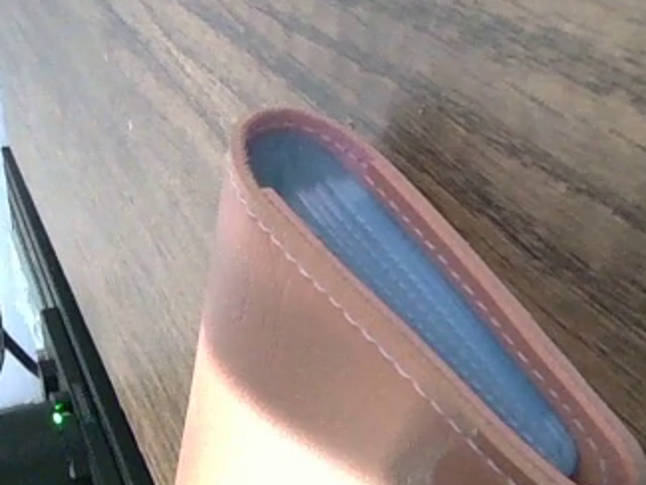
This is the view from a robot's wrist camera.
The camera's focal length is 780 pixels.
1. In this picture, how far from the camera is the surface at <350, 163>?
11.0 centimetres
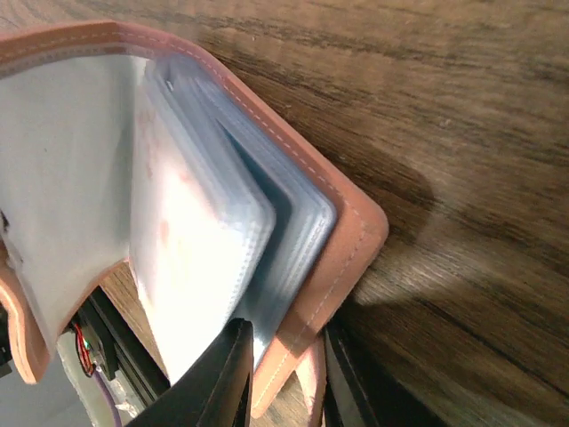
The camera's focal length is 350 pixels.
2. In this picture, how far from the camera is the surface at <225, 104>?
8.2 centimetres
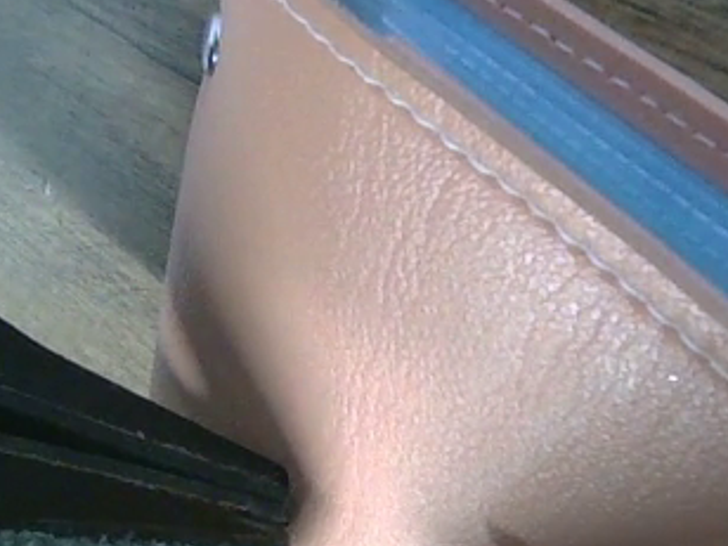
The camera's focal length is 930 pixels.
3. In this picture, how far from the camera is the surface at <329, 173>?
8.6 centimetres
